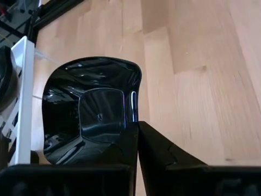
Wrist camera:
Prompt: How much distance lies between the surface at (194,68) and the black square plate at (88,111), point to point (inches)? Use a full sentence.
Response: The real-world distance between the surface at (194,68) and the black square plate at (88,111) is approximately 7.7in.

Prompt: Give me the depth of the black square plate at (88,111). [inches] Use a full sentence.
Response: The black square plate at (88,111) has a depth from the camera of 5.1in.

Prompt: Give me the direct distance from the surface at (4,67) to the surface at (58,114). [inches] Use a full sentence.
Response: Measured in 3D, the distance from the surface at (4,67) to the surface at (58,114) is 5.0in.

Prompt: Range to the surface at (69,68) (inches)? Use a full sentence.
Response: In this image, the depth of the surface at (69,68) is roughly 5.3in.

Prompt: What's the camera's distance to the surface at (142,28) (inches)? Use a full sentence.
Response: The distance between the lens and the surface at (142,28) is 13.7in.

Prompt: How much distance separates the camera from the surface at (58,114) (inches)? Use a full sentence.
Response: The range from the camera to the surface at (58,114) is 5.3in.

